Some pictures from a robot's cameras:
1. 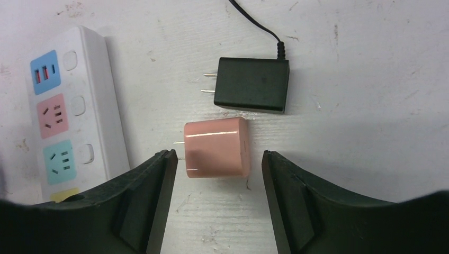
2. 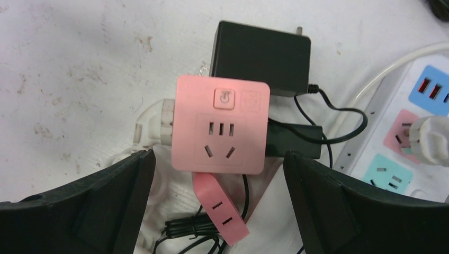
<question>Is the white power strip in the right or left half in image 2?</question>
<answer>right</answer>
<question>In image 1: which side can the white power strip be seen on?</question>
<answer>left</answer>
